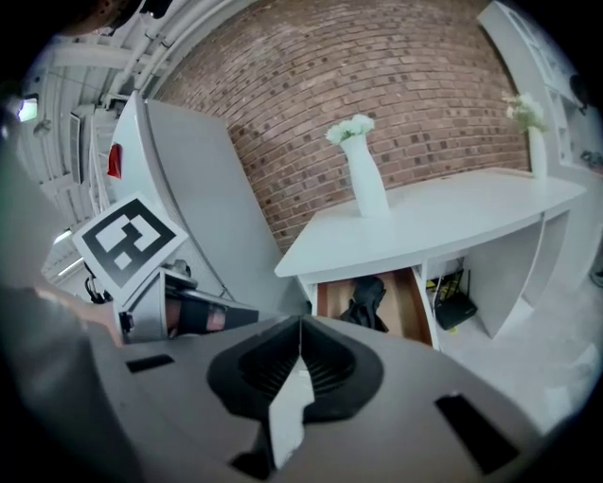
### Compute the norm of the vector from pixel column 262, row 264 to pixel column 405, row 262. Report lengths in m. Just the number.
0.640

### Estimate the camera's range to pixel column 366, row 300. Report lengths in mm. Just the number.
329

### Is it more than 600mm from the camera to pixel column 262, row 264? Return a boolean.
True

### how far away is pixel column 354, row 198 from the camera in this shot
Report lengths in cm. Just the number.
75.8

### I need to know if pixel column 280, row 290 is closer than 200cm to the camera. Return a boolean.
True

